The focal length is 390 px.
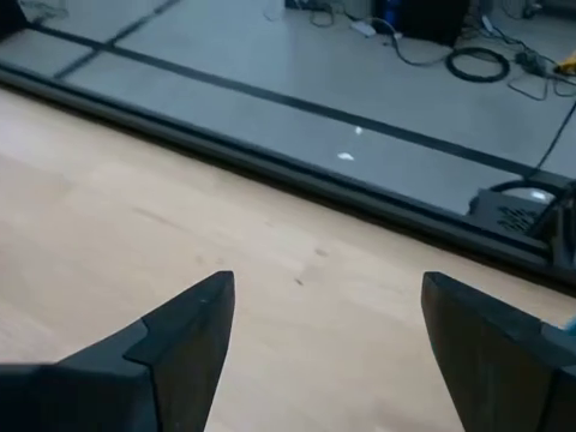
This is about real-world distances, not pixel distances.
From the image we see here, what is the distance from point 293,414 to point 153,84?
1.940 meters

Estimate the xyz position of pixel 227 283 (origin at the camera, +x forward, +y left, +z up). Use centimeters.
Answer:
(9.7, 1.5, -1.7)

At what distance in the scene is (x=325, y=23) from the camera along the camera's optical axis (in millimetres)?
2224

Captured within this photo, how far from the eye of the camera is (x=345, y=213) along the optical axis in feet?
0.931

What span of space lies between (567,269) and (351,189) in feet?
0.464

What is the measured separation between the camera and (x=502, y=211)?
2.057 feet

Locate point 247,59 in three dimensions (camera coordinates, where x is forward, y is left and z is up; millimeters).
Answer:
(2000, 206, 806)

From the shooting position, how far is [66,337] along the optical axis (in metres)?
0.230

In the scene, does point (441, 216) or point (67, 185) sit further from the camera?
point (67, 185)

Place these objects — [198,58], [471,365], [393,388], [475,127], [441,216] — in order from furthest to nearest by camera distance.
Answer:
1. [198,58]
2. [475,127]
3. [441,216]
4. [393,388]
5. [471,365]

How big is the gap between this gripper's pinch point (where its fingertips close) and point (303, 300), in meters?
0.139

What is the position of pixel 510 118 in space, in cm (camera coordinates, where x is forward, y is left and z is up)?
(169.9, -98.5, 43.3)

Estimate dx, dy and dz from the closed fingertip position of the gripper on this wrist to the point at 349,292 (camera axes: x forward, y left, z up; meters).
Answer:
(0.138, -0.028, -0.030)

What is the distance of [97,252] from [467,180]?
4.795 ft

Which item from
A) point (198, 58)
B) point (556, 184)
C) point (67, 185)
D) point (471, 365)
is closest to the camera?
point (471, 365)

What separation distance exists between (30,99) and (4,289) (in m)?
0.212

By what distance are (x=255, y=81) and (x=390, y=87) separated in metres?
0.650

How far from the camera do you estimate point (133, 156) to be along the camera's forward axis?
1.058 ft

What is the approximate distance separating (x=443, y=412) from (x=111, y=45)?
7.871ft

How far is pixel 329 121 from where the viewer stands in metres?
1.686

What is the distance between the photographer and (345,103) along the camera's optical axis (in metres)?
1.768

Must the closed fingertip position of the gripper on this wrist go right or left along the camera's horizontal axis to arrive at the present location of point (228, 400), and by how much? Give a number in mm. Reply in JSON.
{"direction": "left", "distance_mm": 44}

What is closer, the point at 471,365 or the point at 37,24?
the point at 471,365

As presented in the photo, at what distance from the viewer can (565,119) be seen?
1636 mm

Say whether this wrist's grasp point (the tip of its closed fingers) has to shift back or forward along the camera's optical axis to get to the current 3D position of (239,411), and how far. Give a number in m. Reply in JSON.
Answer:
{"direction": "forward", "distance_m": 0.096}

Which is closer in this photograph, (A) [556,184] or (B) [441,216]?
(B) [441,216]

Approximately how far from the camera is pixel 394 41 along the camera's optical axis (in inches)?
82.41
